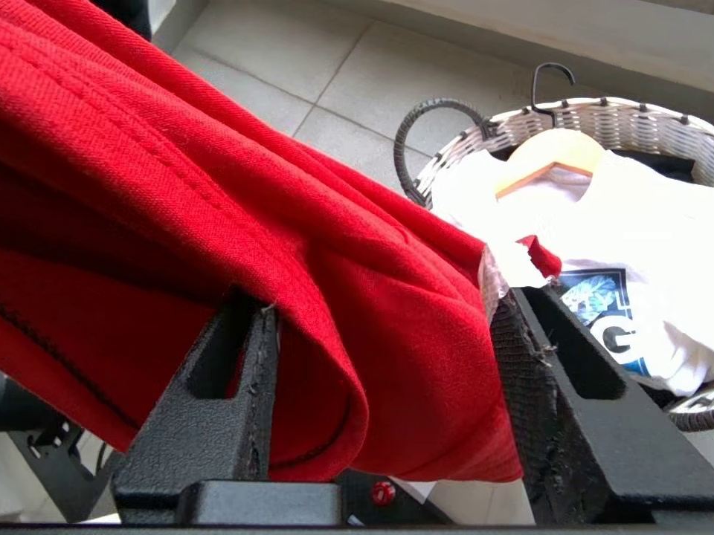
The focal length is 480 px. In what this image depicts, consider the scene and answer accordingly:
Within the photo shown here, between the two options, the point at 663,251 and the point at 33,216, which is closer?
the point at 33,216

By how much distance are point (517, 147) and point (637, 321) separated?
259mm

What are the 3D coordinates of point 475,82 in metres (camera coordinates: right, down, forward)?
(0.232, -0.362, 0.942)

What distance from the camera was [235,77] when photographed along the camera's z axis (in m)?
1.282

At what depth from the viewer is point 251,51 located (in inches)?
50.55

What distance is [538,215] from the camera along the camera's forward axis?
503 millimetres

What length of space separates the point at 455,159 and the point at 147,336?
0.515 meters

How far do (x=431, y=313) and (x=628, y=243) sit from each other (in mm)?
358

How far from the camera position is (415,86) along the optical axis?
1009 mm

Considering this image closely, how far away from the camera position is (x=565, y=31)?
77.5 cm

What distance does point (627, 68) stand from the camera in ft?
2.520

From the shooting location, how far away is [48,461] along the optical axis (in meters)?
0.510

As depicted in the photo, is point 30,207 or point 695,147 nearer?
point 30,207

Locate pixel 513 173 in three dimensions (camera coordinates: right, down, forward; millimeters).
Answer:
(170, -102, 526)

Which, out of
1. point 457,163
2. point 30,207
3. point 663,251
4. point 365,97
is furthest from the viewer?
point 365,97

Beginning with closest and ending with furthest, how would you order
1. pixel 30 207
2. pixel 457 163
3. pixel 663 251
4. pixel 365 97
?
pixel 30 207 < pixel 663 251 < pixel 457 163 < pixel 365 97

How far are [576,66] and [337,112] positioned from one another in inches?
19.36

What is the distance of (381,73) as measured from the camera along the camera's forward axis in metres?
1.062

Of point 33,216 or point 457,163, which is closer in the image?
point 33,216

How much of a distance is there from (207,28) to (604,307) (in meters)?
1.385

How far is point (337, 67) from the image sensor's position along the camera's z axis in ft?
3.697

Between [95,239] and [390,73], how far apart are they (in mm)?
1036

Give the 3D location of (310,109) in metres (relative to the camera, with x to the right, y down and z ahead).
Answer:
(-0.108, -0.371, 1.128)
